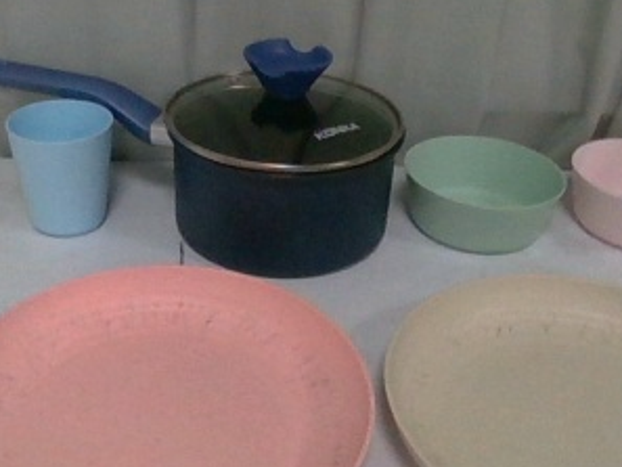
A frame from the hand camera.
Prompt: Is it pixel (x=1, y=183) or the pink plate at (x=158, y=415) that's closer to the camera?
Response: pink plate at (x=158, y=415)

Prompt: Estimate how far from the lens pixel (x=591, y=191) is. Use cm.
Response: 65.5

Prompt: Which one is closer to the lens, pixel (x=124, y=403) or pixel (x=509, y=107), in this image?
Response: pixel (x=124, y=403)

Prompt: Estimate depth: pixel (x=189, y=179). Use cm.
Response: 57.3

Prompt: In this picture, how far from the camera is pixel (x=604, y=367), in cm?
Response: 51.9

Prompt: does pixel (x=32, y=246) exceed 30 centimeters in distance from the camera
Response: yes

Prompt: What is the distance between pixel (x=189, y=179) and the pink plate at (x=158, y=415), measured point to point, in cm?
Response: 18.2

